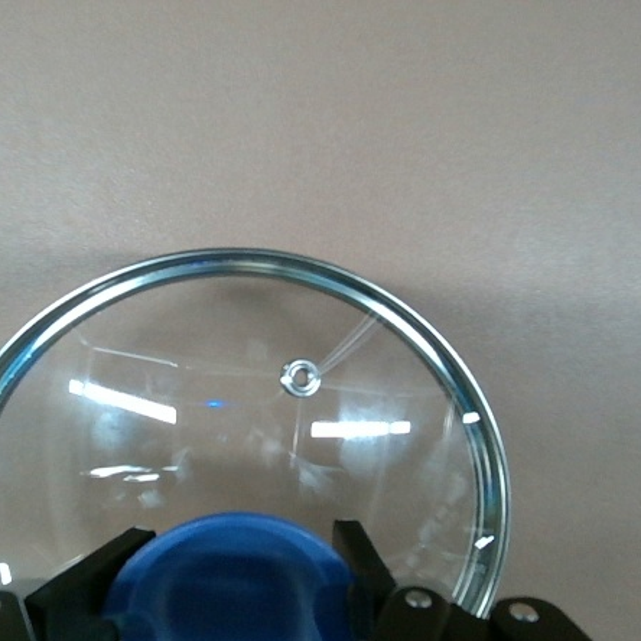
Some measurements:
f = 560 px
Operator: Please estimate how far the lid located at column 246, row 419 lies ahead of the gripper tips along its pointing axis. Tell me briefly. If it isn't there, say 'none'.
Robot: That'd be 2.5 inches.
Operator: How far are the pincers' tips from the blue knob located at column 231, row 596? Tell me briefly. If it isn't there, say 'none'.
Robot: About 1.5 inches from the blue knob located at column 231, row 596.
